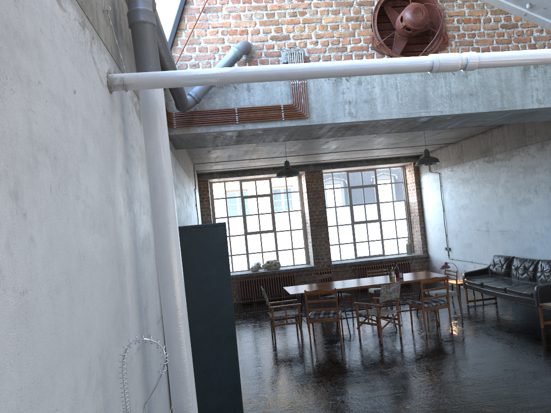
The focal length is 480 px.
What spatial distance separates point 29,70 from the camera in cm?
148

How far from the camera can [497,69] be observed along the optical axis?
6344 mm

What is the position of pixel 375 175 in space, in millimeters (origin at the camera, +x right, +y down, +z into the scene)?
(3247, -1024, 15522)

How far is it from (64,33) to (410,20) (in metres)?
5.09

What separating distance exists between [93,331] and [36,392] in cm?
61

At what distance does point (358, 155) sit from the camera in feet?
43.7

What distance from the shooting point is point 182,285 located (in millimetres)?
2895

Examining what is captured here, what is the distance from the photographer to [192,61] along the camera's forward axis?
5.99 metres

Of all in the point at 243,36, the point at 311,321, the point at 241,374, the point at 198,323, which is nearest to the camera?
the point at 198,323

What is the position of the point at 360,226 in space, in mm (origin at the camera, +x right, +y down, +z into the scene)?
(2754, 634, 15407)

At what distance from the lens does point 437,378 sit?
20.4 feet

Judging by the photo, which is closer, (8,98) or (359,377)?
(8,98)

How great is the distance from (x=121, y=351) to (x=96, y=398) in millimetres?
506

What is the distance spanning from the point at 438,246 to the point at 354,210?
281cm

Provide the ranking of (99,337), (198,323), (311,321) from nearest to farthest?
(99,337)
(198,323)
(311,321)

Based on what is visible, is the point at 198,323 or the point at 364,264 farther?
the point at 364,264

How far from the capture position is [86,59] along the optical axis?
2.20 meters

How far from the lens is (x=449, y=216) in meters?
13.2

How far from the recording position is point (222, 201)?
14.9 meters

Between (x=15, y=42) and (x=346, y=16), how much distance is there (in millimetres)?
5522

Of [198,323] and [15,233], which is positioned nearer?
[15,233]

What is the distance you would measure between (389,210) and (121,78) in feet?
45.0

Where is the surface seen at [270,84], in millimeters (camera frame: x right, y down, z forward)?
(-57, -1536, 5986)
